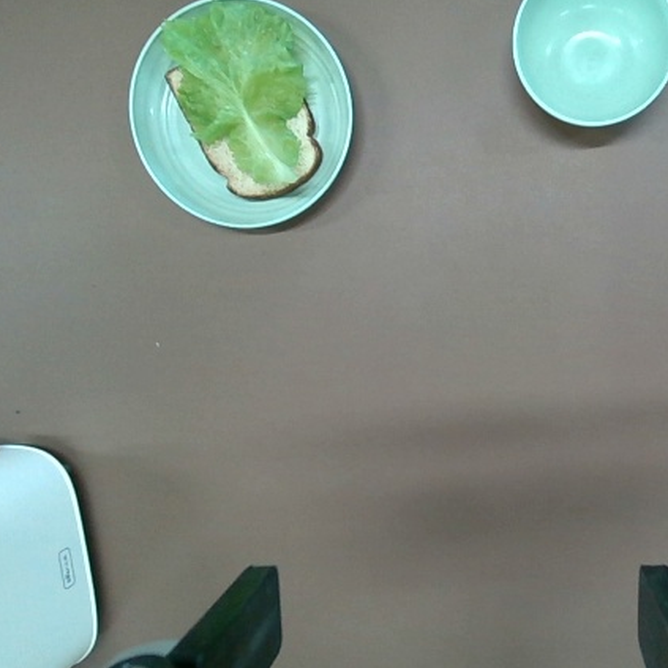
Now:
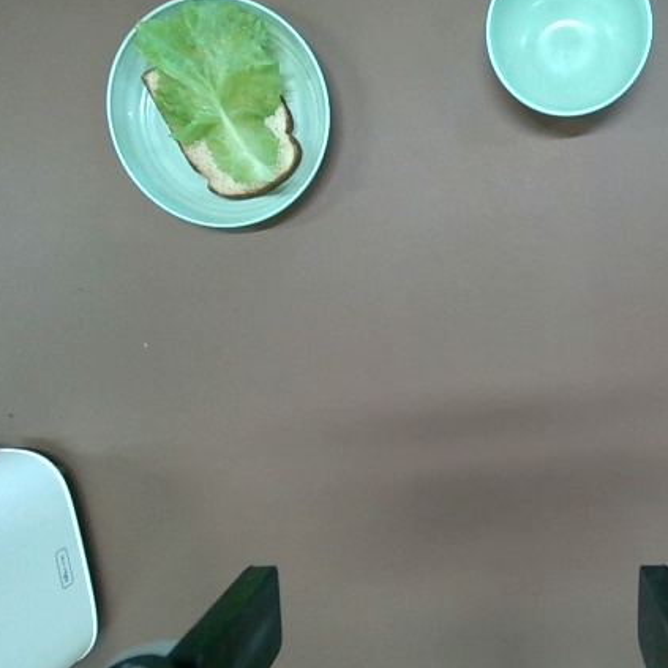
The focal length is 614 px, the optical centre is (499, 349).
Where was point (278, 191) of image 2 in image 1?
[298, 193]
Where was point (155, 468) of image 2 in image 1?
[162, 469]
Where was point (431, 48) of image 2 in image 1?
[456, 55]
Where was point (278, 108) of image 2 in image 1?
[301, 110]
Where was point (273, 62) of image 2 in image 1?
[298, 64]
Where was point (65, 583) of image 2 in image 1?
[67, 584]
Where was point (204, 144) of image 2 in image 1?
[225, 144]
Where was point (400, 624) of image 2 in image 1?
[405, 634]
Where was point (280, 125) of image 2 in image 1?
[302, 127]
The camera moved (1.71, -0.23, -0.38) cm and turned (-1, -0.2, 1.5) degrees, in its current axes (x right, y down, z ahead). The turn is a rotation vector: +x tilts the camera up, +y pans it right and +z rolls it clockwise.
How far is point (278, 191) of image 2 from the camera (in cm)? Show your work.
Match in image 1: (298, 193)
Lens distortion: small
Corrected for the turn = (298, 193) rotated by (1, 0.2, -1.5) degrees = (295, 187)
Disparity in x = 295 - 278 = 17 px
Pixels from centre = 295 - 499 = -204 px
Depth = (focal length × move right - pixels from centre × move ahead) / disparity = (614 × 1.71 - (-204) × (-0.38)) / 17 = (1049.94 - 77.52) / 17 = 972.42 / 17 = 57.2 cm
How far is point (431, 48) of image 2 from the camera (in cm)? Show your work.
Match in image 1: (456, 55)
Lens distortion: small
Corrected for the turn = (456, 55) rotated by (1, 0.2, -1.5) degrees = (450, 43)
Disparity in x = 450 - 431 = 19 px
Pixels from centre = 450 - 499 = -49 px
Depth = (focal length × move right - pixels from centre × move ahead) / disparity = (614 × 1.71 - (-49) × (-0.38)) / 19 = (1049.94 - 18.62) / 19 = 1031.32 / 19 = 54.3 cm
